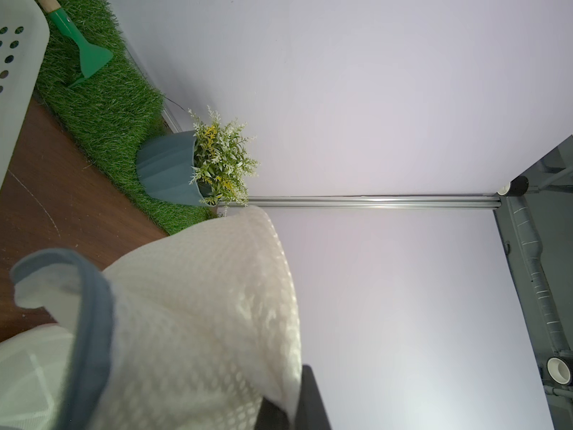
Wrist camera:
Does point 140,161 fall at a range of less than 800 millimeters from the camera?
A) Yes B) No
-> A)
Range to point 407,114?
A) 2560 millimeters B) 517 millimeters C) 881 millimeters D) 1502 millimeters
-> B)
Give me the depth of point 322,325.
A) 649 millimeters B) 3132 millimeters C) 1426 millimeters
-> A)
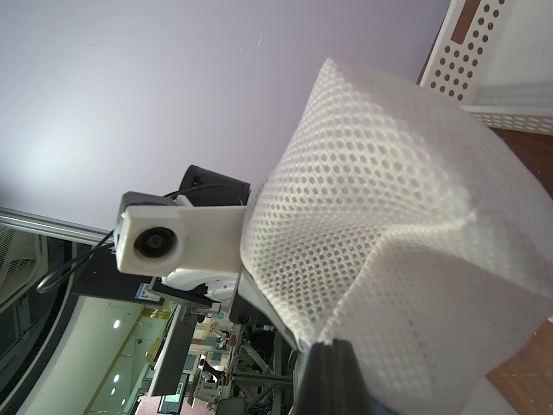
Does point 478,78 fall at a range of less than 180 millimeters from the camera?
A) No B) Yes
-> A)
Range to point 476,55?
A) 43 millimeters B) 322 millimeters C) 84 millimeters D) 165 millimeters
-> B)
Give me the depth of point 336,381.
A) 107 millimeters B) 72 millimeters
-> B)
